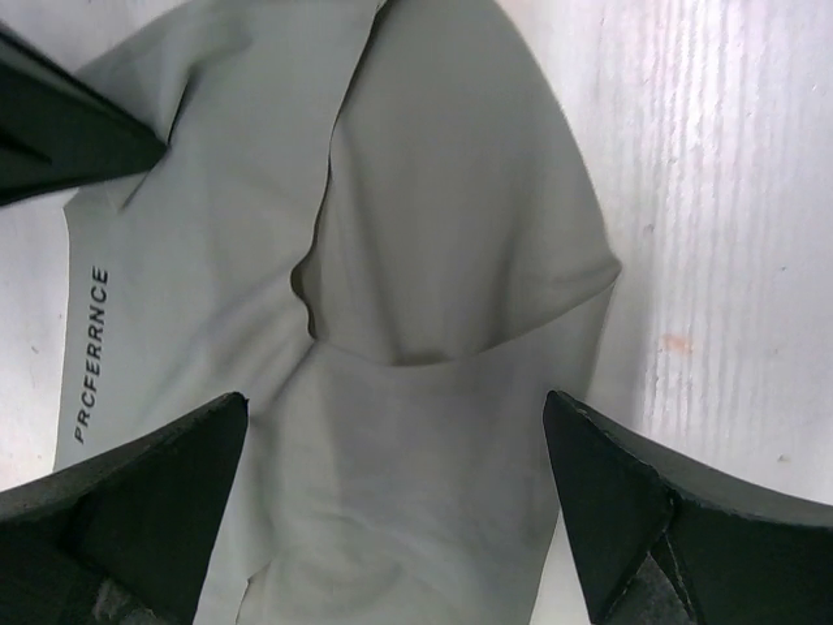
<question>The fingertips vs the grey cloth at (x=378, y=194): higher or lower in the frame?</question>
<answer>Lower</answer>
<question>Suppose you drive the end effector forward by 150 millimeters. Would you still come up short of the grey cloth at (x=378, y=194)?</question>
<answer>Nope</answer>
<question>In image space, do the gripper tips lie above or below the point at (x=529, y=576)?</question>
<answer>Above</answer>
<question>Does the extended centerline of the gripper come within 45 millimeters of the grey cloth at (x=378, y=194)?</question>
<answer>Yep</answer>
